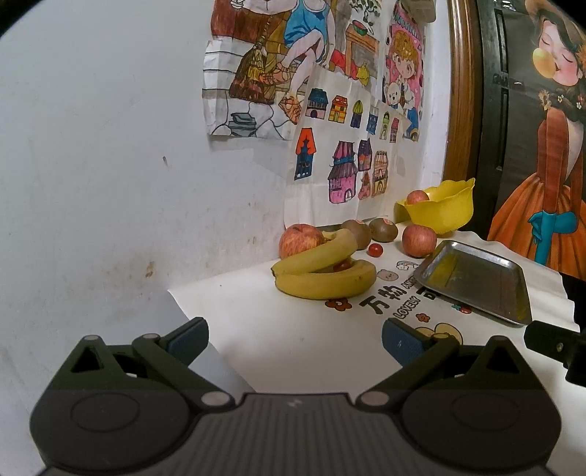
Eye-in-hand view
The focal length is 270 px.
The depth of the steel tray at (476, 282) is fifteen inches.
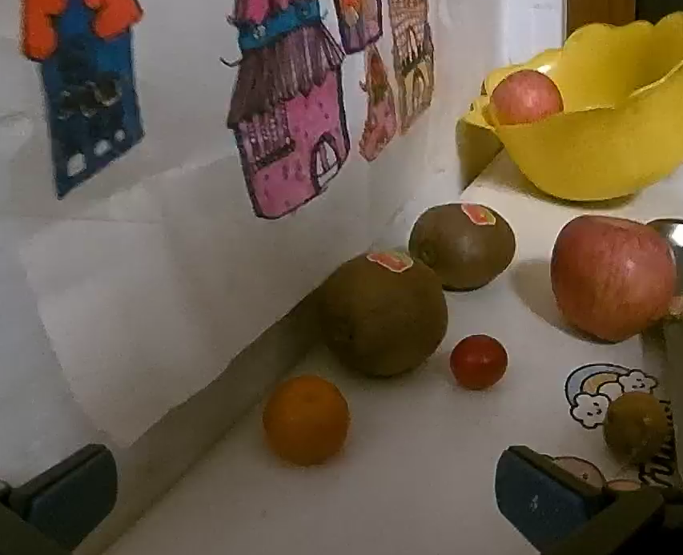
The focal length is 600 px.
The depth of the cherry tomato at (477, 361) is ten inches.
